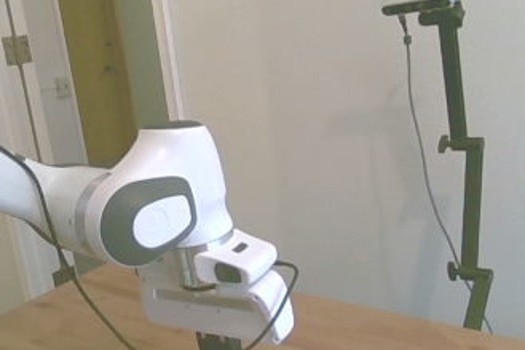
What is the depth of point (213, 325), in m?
0.73
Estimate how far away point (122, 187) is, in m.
0.60
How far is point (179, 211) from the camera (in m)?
0.62
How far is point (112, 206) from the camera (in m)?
0.59
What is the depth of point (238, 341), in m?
0.75
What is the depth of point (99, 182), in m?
0.62
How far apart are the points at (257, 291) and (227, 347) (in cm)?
11.2
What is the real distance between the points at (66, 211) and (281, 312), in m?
0.25
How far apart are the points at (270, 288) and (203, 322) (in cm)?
10.9
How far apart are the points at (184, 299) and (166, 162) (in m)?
0.19
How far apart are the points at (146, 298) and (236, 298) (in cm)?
13.7
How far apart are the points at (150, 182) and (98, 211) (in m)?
0.06
